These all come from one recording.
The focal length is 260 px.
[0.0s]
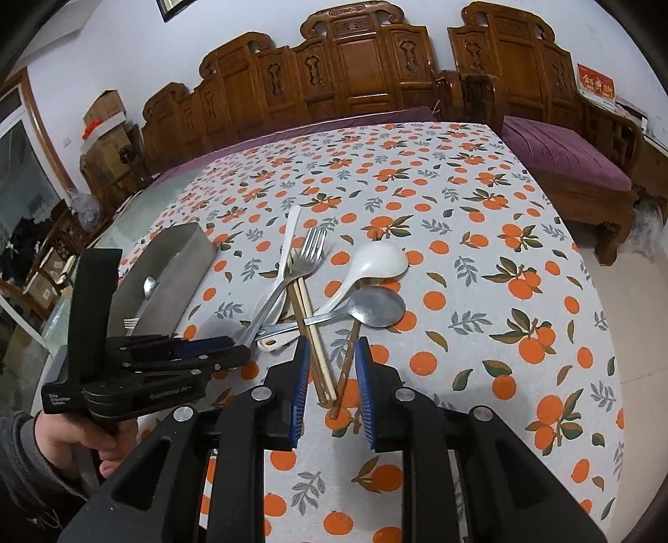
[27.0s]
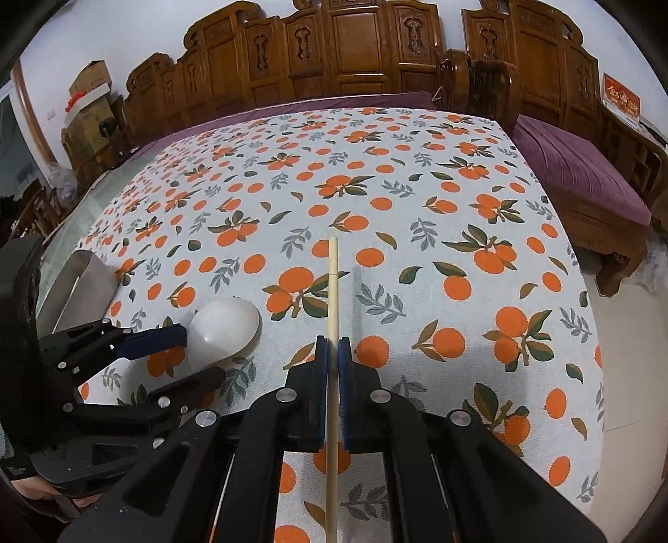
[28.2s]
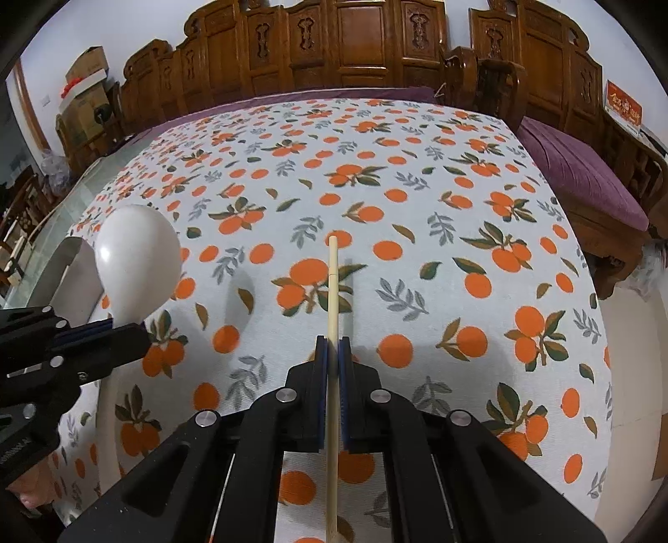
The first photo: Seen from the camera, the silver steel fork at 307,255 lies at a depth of 29.8 centimeters.
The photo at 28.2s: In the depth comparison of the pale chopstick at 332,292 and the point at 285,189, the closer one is the pale chopstick at 332,292.
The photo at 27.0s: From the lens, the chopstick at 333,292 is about 14.2 centimeters away.
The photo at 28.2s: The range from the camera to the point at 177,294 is 18.7 centimeters.
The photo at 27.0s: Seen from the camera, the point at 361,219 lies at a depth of 22.8 centimeters.
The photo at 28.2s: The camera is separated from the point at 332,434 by 10.4 centimeters.
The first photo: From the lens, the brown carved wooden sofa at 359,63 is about 90.2 centimeters away.
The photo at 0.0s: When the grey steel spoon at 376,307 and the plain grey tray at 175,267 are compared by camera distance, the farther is the plain grey tray.
